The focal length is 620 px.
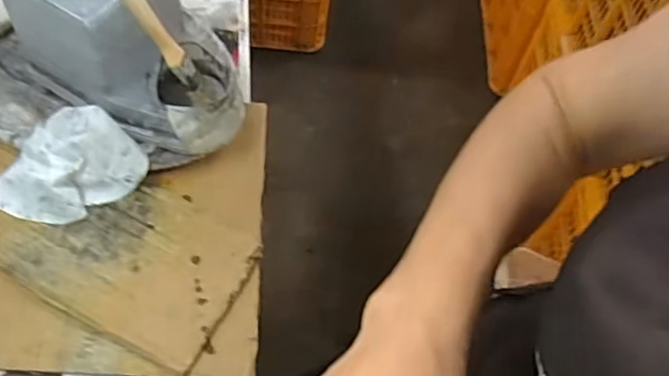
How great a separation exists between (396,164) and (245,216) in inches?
38.41

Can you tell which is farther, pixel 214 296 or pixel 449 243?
pixel 214 296

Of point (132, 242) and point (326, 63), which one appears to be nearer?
point (132, 242)

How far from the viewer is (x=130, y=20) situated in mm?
449

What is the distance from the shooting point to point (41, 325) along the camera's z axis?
0.428 m

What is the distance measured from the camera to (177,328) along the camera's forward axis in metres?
0.437

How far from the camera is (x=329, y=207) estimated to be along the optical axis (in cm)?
138.9

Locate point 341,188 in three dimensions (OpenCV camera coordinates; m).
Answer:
(0.010, 0.002, 1.410)

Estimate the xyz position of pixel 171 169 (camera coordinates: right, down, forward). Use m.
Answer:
(-0.139, -0.016, 0.513)

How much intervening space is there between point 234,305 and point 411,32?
4.829ft

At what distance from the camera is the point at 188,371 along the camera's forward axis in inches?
16.61

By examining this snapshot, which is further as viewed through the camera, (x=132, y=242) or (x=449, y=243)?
(x=132, y=242)

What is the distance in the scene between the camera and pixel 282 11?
5.149 ft

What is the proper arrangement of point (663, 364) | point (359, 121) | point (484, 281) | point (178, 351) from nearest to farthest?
1. point (663, 364)
2. point (484, 281)
3. point (178, 351)
4. point (359, 121)

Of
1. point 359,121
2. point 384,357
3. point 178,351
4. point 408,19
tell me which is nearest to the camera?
point 384,357

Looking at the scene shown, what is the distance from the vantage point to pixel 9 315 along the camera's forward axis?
42.9cm

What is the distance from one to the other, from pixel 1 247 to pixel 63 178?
0.072m

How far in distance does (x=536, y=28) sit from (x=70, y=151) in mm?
1211

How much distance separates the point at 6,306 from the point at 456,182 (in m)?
0.332

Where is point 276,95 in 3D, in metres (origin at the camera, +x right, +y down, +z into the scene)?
(-0.152, -0.236, 1.568)

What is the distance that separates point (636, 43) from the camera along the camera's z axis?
367 mm

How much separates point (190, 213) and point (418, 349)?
0.843 feet

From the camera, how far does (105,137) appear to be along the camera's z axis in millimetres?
470
